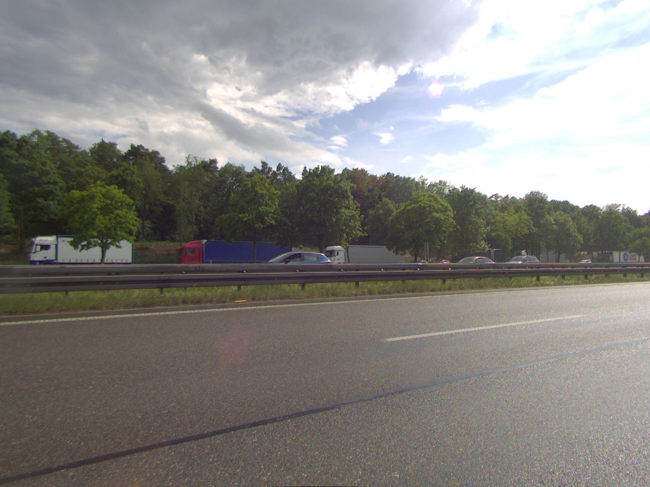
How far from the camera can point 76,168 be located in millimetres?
61657

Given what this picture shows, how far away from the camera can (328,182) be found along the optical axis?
4150cm

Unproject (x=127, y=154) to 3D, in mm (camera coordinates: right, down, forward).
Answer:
(-38511, -16775, 77744)

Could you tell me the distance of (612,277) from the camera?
66.9 feet

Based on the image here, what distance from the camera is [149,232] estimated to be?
249 ft

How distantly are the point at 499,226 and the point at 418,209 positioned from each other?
1869 cm

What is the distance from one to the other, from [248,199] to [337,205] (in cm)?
950

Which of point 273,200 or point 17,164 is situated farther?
point 17,164

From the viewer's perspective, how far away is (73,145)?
74.6 metres

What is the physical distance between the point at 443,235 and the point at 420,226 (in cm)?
564

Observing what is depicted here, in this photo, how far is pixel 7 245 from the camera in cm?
5249

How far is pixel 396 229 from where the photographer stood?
195 feet

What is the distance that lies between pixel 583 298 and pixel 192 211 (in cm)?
6966

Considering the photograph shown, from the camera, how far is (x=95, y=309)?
28.1 feet

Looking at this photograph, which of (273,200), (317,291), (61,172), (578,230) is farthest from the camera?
(578,230)

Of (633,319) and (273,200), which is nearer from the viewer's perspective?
(633,319)

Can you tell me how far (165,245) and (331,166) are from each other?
1407 inches

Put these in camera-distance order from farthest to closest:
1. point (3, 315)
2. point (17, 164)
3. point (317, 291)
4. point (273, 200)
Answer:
point (17, 164) > point (273, 200) > point (317, 291) > point (3, 315)

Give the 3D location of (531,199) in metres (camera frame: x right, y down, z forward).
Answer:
(37.69, -7.66, 73.61)

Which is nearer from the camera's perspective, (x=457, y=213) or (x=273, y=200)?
(x=273, y=200)

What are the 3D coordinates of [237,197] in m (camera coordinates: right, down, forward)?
(-8.52, -4.37, 39.05)

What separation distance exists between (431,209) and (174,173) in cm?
4039

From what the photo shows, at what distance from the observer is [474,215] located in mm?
58685
